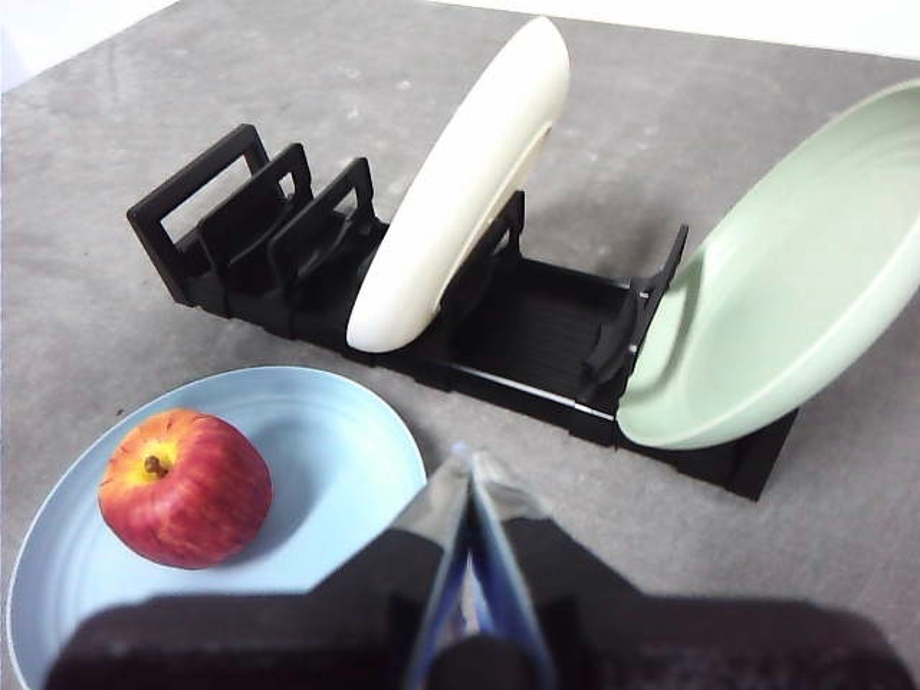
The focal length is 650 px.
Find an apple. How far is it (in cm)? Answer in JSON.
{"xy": [187, 482], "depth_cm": 28.2}
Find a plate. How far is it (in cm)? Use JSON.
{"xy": [342, 459], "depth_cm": 35.7}
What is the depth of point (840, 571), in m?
0.300
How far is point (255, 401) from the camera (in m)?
0.381
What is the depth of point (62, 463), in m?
0.378
